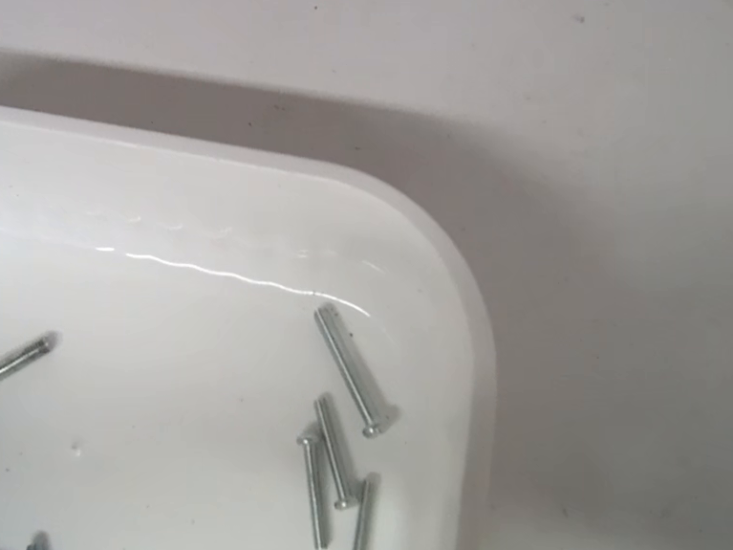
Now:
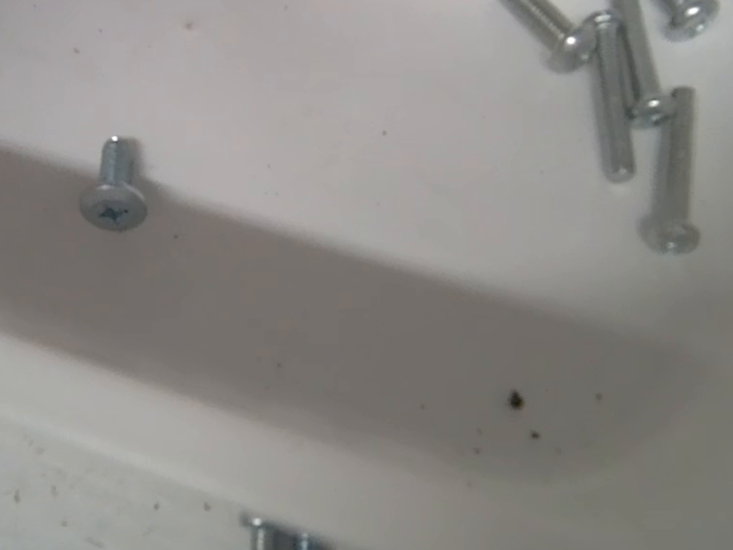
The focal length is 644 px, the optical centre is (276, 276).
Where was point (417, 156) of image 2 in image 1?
[211, 536]
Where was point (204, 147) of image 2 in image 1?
[86, 537]
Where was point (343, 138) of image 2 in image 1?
[168, 525]
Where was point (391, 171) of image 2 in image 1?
[196, 548]
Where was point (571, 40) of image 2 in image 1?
[306, 445]
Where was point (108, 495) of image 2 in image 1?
out of view
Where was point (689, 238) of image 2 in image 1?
out of view
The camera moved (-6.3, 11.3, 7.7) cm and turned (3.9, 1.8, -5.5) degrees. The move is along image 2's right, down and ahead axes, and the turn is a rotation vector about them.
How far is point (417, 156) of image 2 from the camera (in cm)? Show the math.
Match in image 1: (211, 536)
Lens distortion: small, but non-square pixels can throw off triangulation
Depth by eye ≈ 12.7 cm
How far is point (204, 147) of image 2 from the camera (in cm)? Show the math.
Match in image 1: (86, 537)
Lens distortion: small, but non-square pixels can throw off triangulation
Depth by eye ≈ 12.9 cm
